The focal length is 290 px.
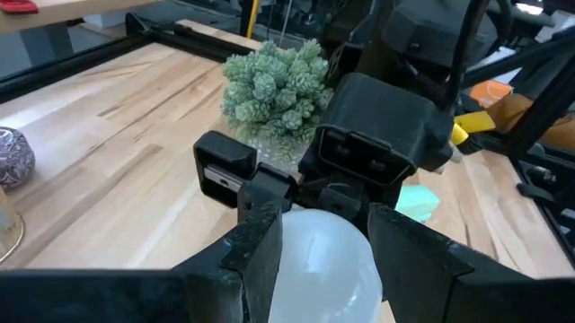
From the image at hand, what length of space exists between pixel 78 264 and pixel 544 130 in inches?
25.16

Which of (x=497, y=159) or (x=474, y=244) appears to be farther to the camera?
(x=497, y=159)

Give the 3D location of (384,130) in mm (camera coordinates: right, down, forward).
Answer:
(45, -16, 137)

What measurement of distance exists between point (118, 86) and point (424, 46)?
41.0 cm

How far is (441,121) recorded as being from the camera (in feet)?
0.48

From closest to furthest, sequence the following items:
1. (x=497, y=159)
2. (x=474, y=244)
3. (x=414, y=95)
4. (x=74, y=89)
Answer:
(x=414, y=95)
(x=474, y=244)
(x=74, y=89)
(x=497, y=159)

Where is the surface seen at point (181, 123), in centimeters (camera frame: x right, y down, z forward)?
(-14.1, -5.3, 37.9)

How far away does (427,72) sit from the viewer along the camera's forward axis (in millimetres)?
173

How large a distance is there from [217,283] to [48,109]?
41.6 centimetres

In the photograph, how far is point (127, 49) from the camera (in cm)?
49.6

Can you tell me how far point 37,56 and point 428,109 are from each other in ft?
3.19

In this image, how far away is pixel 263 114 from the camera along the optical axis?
27.5 cm

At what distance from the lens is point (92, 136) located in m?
0.33

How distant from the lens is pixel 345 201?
0.15m

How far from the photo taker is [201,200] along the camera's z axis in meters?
0.29

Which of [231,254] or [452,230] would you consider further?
[452,230]

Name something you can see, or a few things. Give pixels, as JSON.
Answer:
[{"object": "lightbulb", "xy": [323, 264]}]

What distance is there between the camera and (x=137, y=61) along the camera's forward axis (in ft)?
1.58
